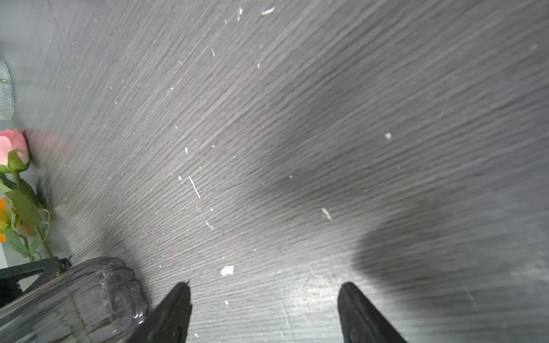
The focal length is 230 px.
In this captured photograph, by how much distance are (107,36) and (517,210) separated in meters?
0.280

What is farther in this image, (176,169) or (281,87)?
(176,169)

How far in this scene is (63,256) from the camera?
31.8 centimetres

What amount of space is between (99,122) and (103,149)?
2.5 cm

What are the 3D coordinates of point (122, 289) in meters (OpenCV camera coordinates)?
(-0.137, 0.099, 0.203)

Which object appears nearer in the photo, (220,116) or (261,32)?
(261,32)

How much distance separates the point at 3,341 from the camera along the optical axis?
15.0 cm

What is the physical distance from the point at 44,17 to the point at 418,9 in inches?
15.04

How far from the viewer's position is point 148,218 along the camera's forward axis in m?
0.194

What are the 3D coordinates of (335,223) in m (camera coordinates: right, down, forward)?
(0.029, 0.023, 0.112)

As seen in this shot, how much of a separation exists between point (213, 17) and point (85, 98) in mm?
184

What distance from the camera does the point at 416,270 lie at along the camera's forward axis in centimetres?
9.7

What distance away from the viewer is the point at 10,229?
0.989ft

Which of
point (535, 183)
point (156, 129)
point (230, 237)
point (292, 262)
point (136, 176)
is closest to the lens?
point (535, 183)

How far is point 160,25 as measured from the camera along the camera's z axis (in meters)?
0.155

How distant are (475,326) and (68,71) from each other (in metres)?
0.368

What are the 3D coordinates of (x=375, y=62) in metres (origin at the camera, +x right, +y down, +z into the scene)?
(0.041, -0.042, 0.094)

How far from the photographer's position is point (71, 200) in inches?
10.91

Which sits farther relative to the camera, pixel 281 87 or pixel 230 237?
pixel 230 237

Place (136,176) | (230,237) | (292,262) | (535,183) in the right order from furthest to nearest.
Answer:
(136,176)
(230,237)
(292,262)
(535,183)

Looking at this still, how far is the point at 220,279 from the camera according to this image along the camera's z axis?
6.21 inches

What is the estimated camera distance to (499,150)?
0.079m
